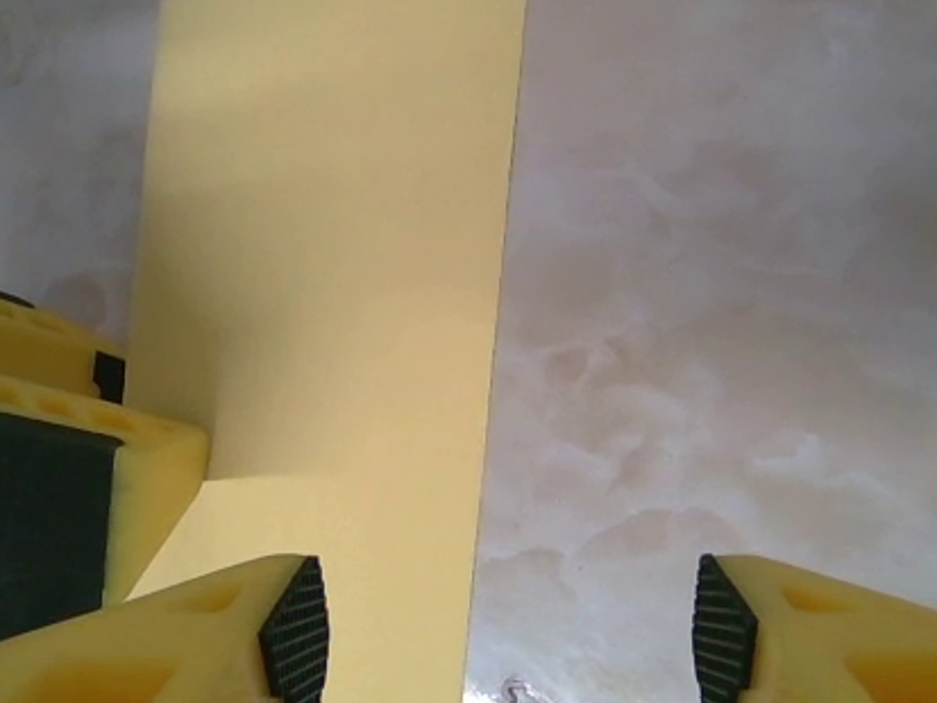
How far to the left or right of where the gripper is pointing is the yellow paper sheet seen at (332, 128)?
Left 4.0 cm
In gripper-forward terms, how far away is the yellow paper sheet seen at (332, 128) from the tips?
~12.8 cm
